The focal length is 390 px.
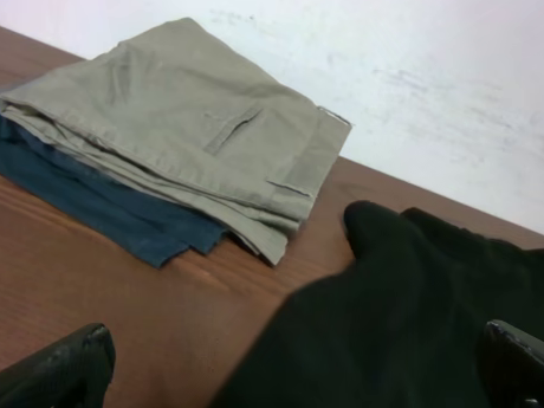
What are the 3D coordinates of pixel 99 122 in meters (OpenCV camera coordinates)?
(-0.141, -0.067, 0.325)

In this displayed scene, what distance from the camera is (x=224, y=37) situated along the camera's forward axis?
531mm

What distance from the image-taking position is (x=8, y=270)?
0.881ft

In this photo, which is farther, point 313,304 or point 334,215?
point 334,215

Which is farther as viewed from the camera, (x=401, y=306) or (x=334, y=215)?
(x=334, y=215)

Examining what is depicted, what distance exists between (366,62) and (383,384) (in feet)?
1.334

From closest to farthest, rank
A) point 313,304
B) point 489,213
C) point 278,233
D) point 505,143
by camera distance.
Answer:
point 313,304
point 278,233
point 505,143
point 489,213

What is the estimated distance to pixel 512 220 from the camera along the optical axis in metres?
0.593

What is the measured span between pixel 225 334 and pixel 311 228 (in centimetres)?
17.0

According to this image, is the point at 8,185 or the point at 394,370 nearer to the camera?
the point at 394,370

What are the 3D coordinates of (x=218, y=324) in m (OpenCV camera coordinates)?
(-0.039, 0.088, 0.282)

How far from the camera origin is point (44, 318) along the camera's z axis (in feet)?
0.812

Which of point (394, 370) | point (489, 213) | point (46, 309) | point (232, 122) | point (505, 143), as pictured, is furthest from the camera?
point (489, 213)

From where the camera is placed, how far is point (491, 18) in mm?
462

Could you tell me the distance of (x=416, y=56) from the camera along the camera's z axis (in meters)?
0.499

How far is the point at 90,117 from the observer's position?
32.6 centimetres

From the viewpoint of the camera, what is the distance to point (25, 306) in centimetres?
25.0

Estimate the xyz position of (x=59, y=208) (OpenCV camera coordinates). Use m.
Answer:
(-0.172, 0.004, 0.323)

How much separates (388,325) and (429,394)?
5.9 centimetres

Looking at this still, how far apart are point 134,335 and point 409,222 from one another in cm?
31.8

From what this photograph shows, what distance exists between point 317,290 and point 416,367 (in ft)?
0.329

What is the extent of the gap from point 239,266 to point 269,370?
99 mm

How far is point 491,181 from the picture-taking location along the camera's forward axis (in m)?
0.567
